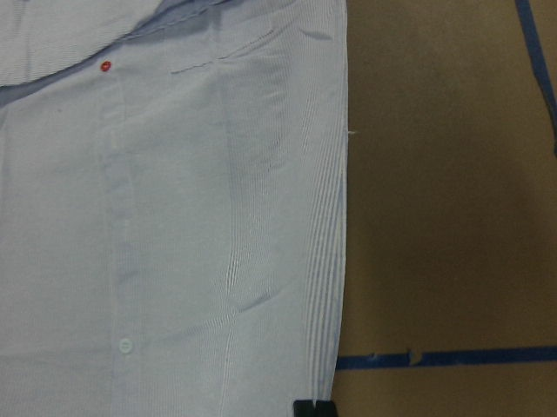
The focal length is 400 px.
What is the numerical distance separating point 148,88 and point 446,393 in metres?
0.375

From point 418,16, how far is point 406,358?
279mm

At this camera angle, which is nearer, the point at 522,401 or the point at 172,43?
the point at 522,401

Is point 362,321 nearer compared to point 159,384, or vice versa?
point 362,321

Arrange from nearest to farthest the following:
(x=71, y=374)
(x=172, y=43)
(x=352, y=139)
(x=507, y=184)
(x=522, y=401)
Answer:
(x=522, y=401) < (x=507, y=184) < (x=352, y=139) < (x=71, y=374) < (x=172, y=43)

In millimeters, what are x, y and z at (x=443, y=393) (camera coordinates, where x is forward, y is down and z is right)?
(284, 132, 116)

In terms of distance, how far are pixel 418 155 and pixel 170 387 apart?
27.8cm

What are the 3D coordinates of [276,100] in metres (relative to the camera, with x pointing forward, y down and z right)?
(0.364, -0.097, -0.003)

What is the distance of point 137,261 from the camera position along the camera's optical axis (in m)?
0.370

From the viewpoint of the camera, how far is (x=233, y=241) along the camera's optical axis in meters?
0.348

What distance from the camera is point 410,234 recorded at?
309 mm

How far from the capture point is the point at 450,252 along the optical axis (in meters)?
0.299

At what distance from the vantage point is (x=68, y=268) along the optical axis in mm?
393

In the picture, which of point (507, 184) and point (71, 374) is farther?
point (71, 374)

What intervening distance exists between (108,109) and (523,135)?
1.247ft

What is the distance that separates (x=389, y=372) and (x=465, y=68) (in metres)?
0.245

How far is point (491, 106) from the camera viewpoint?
1.022ft

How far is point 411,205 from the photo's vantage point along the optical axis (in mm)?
314

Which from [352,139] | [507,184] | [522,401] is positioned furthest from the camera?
[352,139]

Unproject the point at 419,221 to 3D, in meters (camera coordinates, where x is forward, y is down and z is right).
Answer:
(0.310, 0.011, 0.107)

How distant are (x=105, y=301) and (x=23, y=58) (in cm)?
30.9

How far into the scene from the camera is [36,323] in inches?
15.47

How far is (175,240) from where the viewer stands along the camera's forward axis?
0.364 metres
